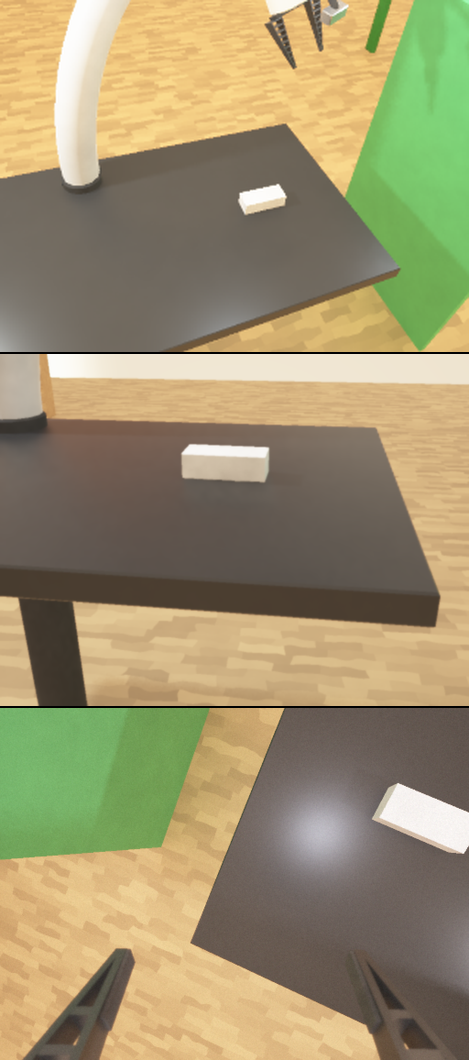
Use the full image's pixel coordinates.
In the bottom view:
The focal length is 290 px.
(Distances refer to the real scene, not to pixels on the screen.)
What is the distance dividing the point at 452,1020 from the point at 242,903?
29.9cm

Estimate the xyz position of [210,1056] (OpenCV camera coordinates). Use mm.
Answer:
(-90, 660, 1120)

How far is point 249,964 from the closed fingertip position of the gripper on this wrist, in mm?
298

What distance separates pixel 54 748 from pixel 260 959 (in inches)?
17.49

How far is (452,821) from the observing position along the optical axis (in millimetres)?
303

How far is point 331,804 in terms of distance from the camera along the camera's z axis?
347mm

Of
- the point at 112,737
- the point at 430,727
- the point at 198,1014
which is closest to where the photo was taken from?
the point at 430,727

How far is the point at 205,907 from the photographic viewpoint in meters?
0.392

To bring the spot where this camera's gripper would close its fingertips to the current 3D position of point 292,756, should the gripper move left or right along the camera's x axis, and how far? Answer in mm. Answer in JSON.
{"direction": "right", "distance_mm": 67}

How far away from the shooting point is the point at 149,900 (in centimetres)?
106.1

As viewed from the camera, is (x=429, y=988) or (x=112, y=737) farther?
(x=112, y=737)

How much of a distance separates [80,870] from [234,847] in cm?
91.9

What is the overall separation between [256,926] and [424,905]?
0.204m

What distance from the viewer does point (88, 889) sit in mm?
1095

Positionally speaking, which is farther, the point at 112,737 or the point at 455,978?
the point at 112,737

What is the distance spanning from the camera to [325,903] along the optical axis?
36.6 cm

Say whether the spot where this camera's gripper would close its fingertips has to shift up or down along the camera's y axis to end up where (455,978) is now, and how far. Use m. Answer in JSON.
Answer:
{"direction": "down", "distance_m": 0.087}

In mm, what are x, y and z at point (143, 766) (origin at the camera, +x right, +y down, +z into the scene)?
(-219, -284, 708)

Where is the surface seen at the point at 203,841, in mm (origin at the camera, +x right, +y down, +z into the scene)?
(-108, -145, 995)

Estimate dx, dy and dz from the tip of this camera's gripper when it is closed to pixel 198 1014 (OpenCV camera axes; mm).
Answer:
(-135, 466, 992)

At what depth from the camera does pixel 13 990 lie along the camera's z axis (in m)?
1.227

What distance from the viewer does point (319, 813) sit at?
35.0 cm

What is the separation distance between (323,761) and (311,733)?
0.117 feet

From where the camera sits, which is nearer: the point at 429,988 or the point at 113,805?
the point at 429,988

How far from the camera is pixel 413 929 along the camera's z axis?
353 millimetres

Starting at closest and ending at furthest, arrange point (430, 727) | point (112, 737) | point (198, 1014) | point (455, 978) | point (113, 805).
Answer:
point (430, 727)
point (455, 978)
point (112, 737)
point (113, 805)
point (198, 1014)

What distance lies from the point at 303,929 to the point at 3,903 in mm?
1289
